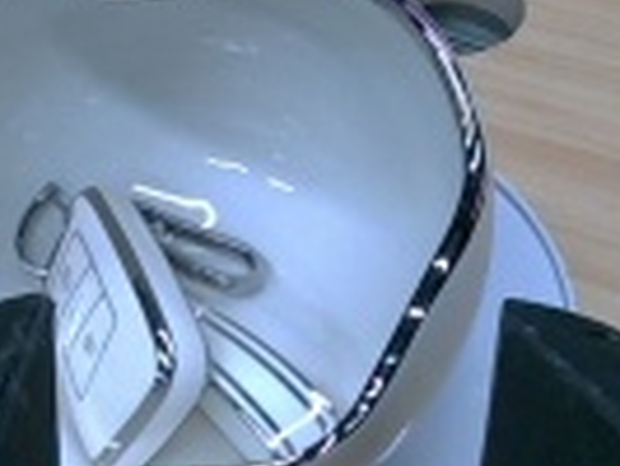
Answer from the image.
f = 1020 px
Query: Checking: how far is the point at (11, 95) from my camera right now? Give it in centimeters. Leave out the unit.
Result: 24.7
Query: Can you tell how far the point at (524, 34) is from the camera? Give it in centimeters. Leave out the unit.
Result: 36.3
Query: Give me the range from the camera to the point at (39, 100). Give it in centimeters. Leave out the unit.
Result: 25.6
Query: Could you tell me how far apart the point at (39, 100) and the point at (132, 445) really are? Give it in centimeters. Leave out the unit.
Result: 9.3
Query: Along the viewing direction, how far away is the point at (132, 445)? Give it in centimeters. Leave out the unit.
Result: 21.9
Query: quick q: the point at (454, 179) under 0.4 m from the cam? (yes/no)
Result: Yes
